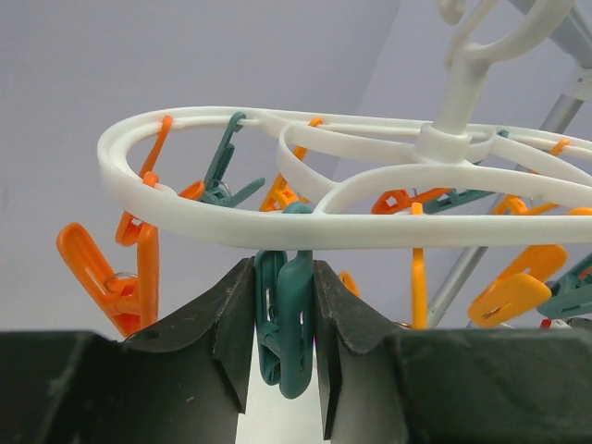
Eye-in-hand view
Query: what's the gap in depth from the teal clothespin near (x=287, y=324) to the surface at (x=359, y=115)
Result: 54.7 cm
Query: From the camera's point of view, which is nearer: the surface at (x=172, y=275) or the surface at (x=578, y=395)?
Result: the surface at (x=578, y=395)
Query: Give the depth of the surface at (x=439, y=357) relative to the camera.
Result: 3.3 cm
